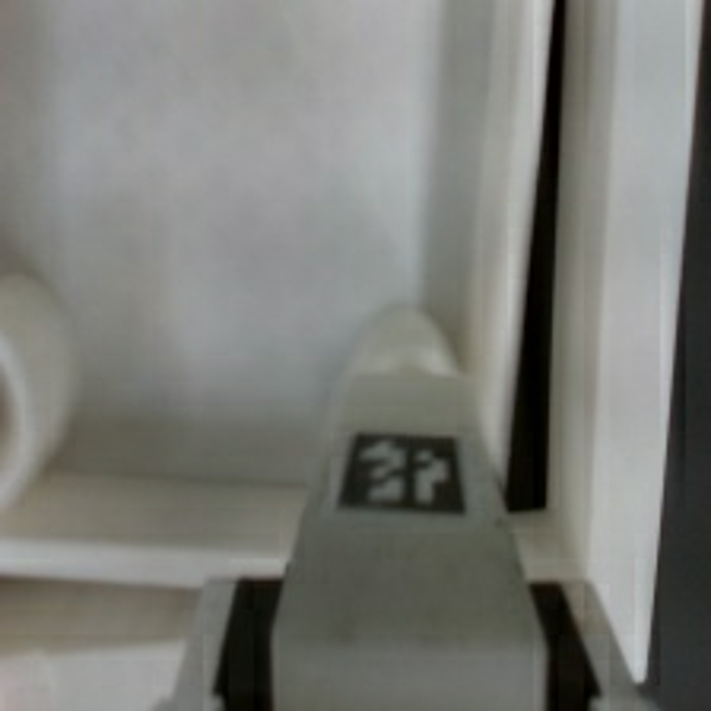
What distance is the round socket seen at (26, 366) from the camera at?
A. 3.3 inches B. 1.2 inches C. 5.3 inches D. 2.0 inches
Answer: C
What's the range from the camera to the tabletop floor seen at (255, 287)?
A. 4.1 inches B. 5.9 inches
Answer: B
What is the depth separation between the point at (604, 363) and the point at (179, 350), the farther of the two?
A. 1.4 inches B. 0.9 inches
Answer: B
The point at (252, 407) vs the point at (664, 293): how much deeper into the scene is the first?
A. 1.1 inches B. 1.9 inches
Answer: A
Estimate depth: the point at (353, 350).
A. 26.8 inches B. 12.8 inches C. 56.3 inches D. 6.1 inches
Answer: D
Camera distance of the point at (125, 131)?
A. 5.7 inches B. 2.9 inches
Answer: A
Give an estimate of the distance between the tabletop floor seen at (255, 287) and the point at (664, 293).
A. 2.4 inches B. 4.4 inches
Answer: B
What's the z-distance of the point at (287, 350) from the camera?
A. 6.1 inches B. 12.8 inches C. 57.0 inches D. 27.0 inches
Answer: A
